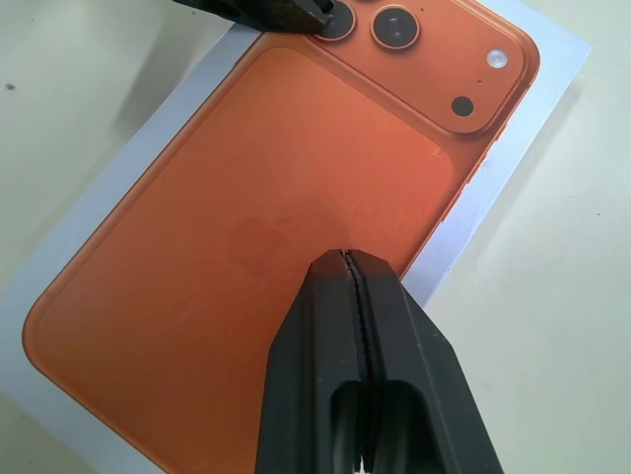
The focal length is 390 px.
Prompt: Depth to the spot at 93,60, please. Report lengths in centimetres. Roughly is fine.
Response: Around 13 cm.

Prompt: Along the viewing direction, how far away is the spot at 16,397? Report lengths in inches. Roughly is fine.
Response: Around 4 in.

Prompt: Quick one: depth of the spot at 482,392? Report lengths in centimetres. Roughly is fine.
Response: Around 11 cm.

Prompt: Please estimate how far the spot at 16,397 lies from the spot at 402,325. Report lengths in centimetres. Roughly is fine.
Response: Around 9 cm.

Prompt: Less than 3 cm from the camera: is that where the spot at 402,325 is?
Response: No.

